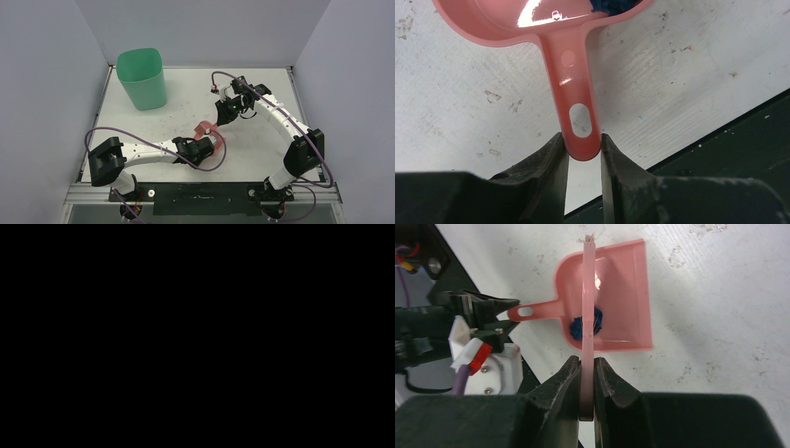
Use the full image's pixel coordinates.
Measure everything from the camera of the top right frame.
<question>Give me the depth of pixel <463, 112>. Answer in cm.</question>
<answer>It's about 18.4 cm away.</answer>
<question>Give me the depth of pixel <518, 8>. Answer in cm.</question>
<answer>It's about 14.2 cm away.</answer>
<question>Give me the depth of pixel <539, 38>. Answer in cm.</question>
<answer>It's about 12.0 cm away.</answer>
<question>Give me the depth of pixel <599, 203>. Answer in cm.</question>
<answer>It's about 22.7 cm away.</answer>
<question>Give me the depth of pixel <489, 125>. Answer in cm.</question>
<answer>It's about 18.9 cm away.</answer>
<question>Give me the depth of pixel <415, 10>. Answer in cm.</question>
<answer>It's about 14.8 cm away.</answer>
